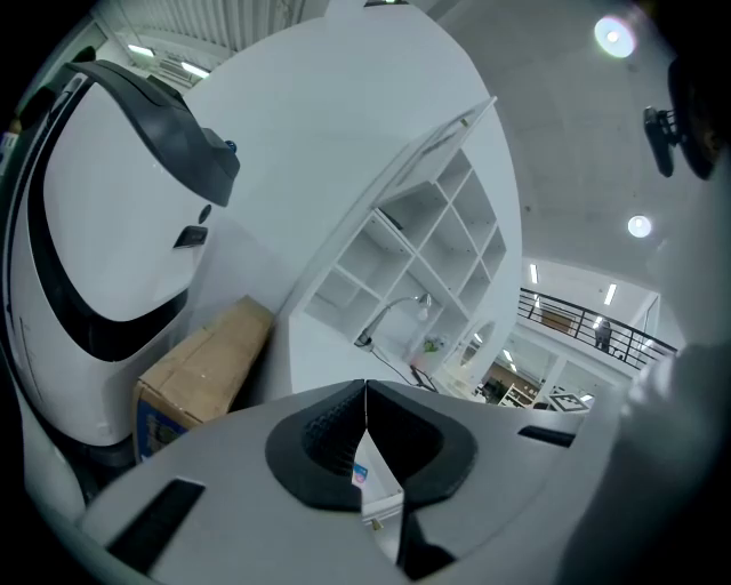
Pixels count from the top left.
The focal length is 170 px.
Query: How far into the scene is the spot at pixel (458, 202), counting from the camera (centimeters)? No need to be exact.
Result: 101
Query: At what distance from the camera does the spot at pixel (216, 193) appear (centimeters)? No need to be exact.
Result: 31
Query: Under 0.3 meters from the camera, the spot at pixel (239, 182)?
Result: No
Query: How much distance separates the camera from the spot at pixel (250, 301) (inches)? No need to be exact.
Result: 26
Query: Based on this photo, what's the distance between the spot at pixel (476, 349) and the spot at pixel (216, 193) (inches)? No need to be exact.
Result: 95
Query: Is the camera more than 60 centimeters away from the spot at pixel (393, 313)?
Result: Yes
